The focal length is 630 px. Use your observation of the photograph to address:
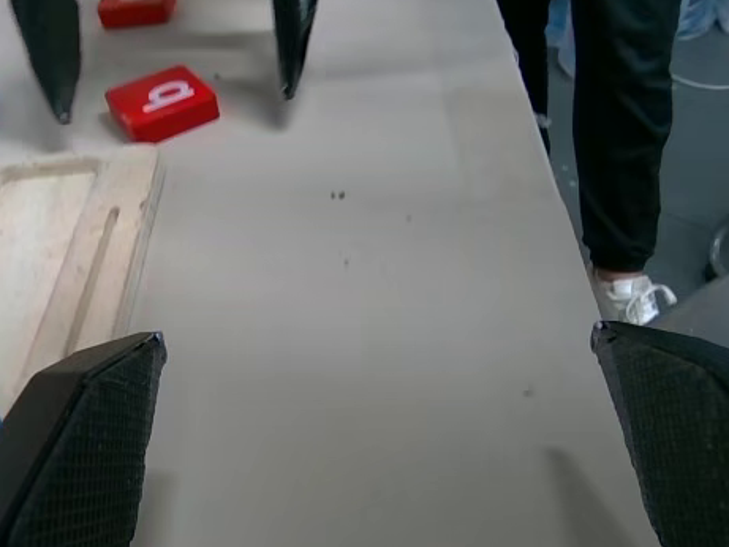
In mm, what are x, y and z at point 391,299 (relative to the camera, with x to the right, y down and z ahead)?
(7, 7, 153)

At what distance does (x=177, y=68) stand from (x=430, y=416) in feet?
0.540

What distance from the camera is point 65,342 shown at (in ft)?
0.470

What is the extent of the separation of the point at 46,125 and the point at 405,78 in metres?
0.133

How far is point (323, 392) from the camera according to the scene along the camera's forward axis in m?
0.133

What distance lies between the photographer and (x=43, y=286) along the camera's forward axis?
0.159 meters

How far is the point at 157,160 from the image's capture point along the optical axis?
0.641ft

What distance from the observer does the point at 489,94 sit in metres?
0.222

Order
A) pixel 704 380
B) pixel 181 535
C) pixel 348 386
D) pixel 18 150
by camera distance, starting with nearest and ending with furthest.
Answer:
pixel 704 380 < pixel 181 535 < pixel 348 386 < pixel 18 150

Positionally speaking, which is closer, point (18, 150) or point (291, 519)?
point (291, 519)

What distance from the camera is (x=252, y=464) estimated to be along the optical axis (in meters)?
0.121

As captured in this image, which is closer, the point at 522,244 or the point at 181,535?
the point at 181,535

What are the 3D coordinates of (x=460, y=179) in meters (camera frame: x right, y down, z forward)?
(0.028, -0.027, 0.188)

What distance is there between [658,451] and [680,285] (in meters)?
0.980

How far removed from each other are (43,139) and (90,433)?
0.183m

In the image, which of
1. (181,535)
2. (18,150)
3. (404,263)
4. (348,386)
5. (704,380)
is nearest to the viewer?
(704,380)

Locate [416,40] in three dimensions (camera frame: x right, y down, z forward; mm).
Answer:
(21, -92, 255)

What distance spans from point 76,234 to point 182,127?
0.059 m

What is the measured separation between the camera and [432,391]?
0.132 metres

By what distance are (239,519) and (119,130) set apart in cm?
15.7

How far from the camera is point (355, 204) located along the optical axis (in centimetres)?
18.1

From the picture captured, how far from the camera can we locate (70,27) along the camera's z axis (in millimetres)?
219

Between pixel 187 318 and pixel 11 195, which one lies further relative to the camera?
pixel 11 195
